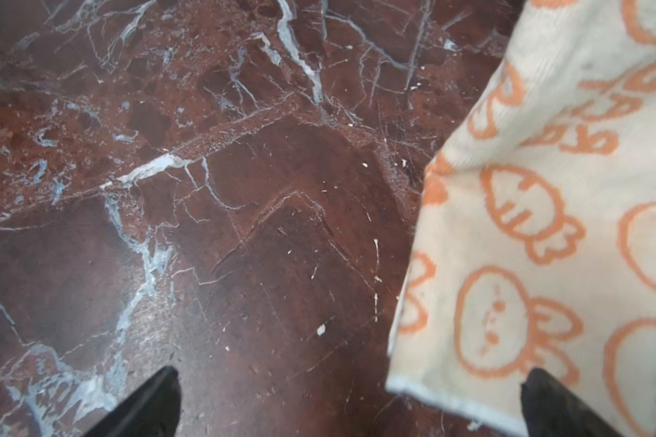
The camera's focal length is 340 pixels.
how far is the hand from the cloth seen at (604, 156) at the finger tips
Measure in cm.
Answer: 15.8
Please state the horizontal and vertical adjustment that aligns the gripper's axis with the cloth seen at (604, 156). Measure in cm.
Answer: right 12.6 and up 2.6
